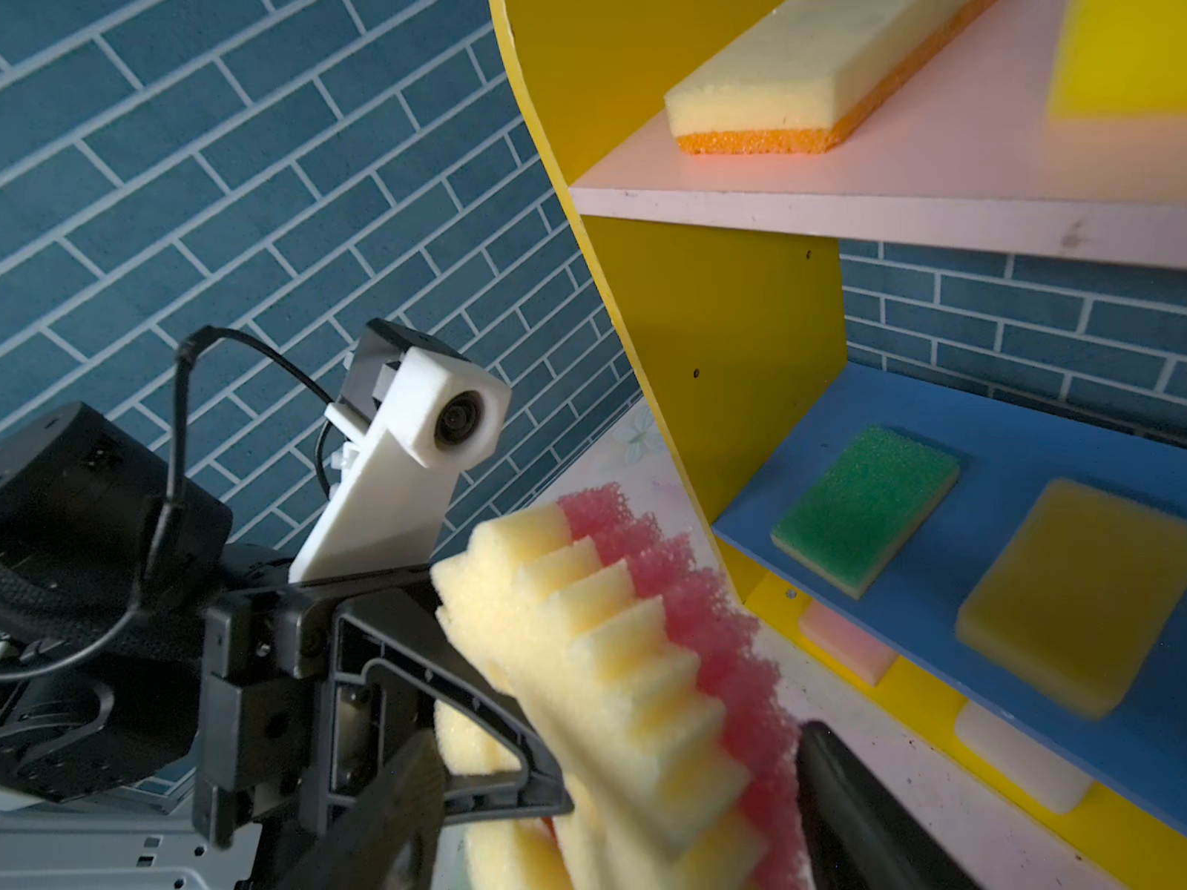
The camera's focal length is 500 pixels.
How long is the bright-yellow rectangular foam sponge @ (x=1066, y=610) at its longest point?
Roughly 11.5 cm.
